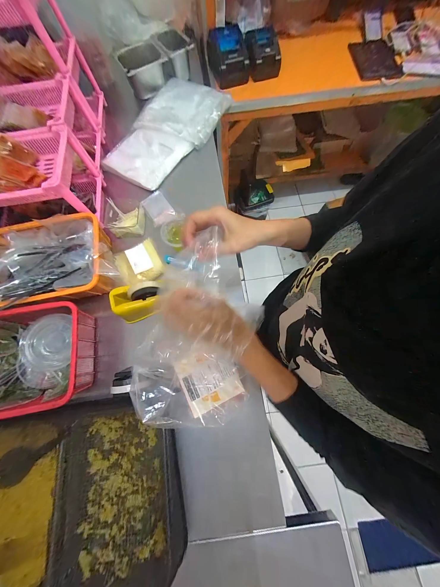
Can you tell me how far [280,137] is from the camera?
1.16 meters

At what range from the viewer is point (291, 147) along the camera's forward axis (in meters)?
1.18

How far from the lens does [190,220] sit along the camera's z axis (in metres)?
0.26

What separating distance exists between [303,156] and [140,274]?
1227 millimetres

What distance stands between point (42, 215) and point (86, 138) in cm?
31.0

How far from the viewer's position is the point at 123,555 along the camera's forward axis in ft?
1.18

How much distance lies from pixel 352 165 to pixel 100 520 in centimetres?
203.7

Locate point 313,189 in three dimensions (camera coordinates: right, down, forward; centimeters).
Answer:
(77.1, -85.9, 154.0)

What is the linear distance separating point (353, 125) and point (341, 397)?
64.03 inches

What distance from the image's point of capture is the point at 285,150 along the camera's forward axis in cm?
118.0

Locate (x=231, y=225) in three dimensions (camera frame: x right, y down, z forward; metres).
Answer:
(0.017, -0.097, 0.269)

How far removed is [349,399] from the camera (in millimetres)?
201

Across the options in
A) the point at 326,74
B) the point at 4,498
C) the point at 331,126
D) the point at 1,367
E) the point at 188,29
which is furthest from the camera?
the point at 331,126

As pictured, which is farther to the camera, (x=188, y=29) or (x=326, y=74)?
(x=326, y=74)

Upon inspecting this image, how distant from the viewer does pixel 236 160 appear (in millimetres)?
1158

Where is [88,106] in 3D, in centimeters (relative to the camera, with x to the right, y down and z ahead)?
(-42.0, -59.3, 59.5)

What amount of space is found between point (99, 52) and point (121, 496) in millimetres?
1385

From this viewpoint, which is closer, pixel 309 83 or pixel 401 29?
pixel 401 29

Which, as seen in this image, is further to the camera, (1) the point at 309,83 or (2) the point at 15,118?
(1) the point at 309,83

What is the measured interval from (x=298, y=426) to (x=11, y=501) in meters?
0.54

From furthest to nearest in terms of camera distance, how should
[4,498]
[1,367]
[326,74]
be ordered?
[326,74] > [1,367] > [4,498]

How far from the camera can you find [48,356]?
1.444 feet

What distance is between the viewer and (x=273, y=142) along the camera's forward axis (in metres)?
1.16
